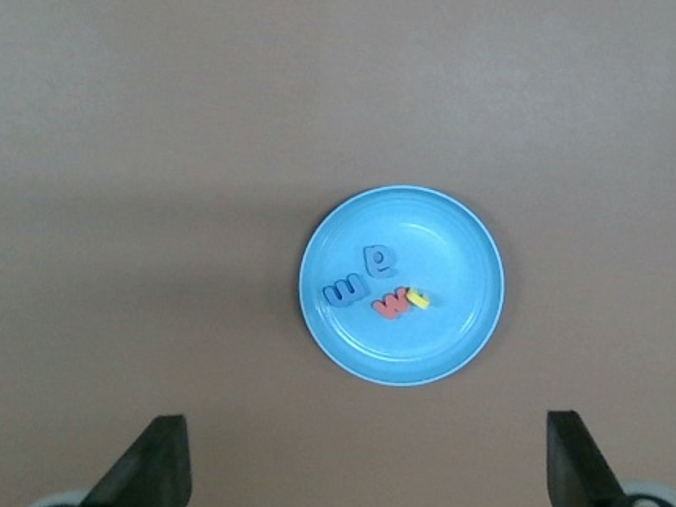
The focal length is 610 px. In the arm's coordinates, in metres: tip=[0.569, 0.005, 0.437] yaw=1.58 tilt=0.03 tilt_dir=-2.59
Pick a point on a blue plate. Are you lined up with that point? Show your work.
Blue plate: pixel (400, 237)
Going straight down, the gripper lands at: (402, 222)
Gap right in the image ~ -0.002 m
Gap up in the image ~ -0.015 m
Image right, in the arm's axes = (cos(yaw), sin(yaw)) = (cos(1.58), sin(1.58)) = (-0.009, 1.000)
Image up, in the arm's axes = (-sin(yaw), cos(yaw)) = (-1.000, -0.009)
Move = gap right * image right + gap up * image up = -0.002 * (-0.009, 1.000) + (-0.015) * (-1.000, -0.009) = (0.015, -0.002) m
Goal = tip + move = (0.569, 0.005) + (0.015, -0.002) = (0.584, 0.003) m
Length of the move = sqrt(0.015**2 + (-0.002)**2) = 0.015 m
Lined up (within 0.02 m)? 0.015 < 0.02, so yes
